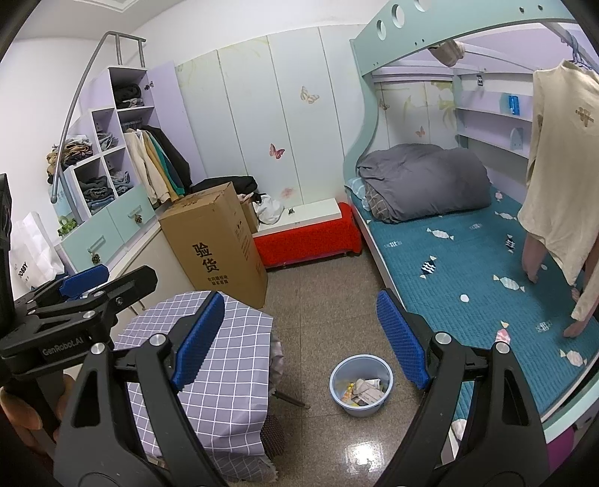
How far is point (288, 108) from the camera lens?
1.574 meters

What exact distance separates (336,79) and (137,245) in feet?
5.787

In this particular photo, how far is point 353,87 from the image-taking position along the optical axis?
58.51 inches

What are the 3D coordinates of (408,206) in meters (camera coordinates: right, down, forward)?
(0.613, -0.135, 1.218)

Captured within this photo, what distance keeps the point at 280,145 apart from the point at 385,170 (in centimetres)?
82.2

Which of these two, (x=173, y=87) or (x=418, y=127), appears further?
(x=418, y=127)

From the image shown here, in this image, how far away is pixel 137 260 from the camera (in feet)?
3.291

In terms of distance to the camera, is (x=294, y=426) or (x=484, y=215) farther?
(x=484, y=215)

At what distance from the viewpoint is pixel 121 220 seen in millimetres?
1010

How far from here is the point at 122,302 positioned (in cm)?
9.5

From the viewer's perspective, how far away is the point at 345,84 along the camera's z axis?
147.8 centimetres

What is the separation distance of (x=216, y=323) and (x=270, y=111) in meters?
1.771

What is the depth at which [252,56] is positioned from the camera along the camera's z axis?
1.351 meters

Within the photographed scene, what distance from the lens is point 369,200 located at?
4.524 feet

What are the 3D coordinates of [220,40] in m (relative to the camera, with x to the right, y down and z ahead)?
(-0.627, -1.482, 1.260)

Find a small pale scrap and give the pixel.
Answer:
(459, 427)

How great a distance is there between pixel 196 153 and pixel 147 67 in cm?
98.6

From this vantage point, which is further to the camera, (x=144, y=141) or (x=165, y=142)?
(x=165, y=142)
